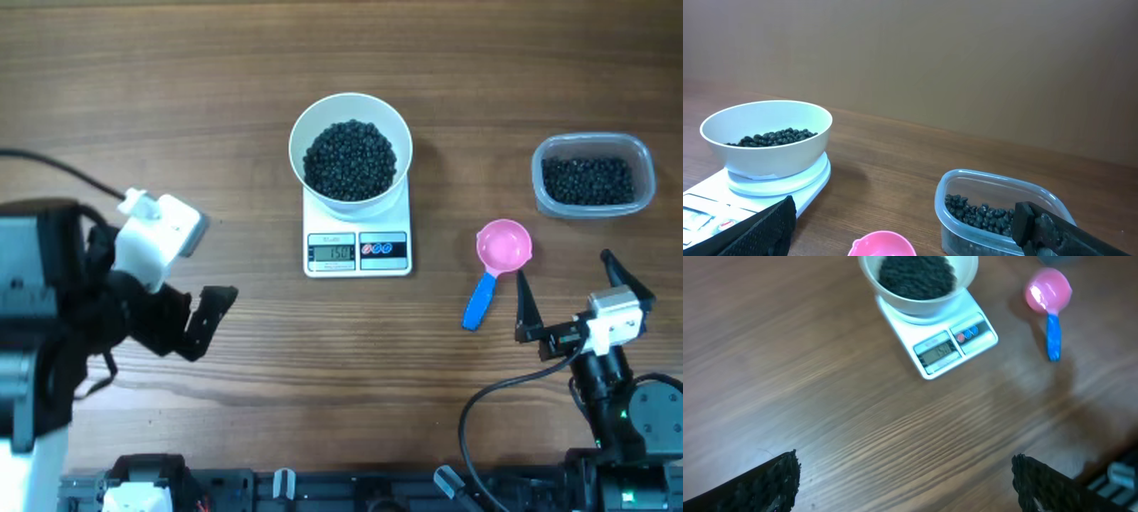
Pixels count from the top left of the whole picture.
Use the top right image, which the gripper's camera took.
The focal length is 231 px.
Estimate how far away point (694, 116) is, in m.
0.528
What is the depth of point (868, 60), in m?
0.597
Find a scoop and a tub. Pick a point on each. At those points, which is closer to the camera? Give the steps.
Scoop: pixel (883, 244), depth ≈ 25.1 cm
Tub: pixel (968, 180), depth ≈ 33.1 cm
Compare the depths: 25.1 < 33.1
Closer to the camera: scoop
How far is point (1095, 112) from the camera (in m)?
0.523
